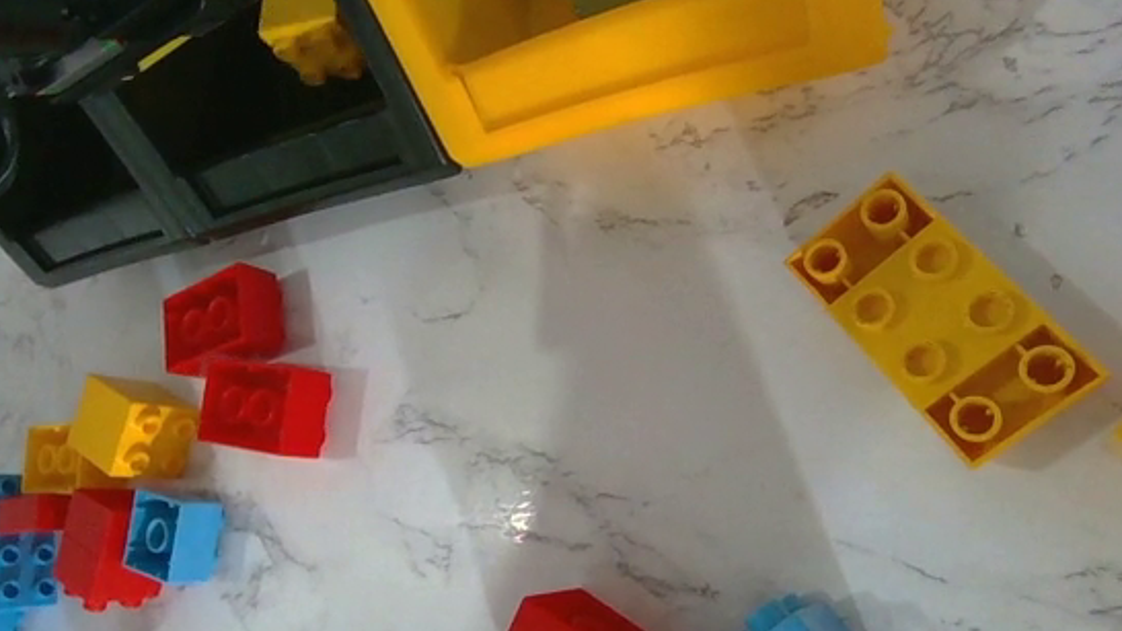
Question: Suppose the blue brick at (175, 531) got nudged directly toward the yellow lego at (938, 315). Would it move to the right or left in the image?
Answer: right

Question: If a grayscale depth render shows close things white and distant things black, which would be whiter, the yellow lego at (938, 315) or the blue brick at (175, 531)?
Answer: the yellow lego

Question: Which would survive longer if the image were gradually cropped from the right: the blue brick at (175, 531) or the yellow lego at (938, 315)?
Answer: the blue brick

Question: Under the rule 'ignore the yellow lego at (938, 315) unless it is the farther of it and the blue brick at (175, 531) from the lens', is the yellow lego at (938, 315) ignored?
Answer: yes

